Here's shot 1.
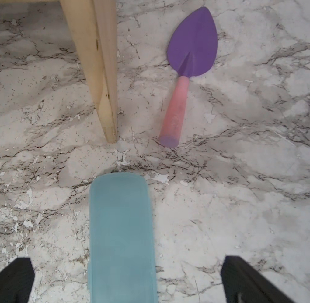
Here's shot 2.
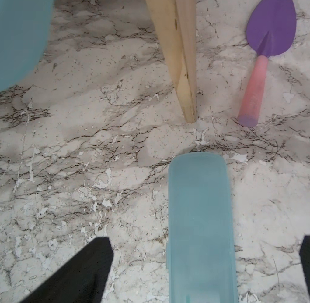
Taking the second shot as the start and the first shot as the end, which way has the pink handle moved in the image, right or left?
left
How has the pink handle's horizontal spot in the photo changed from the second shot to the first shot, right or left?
left
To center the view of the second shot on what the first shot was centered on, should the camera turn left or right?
right
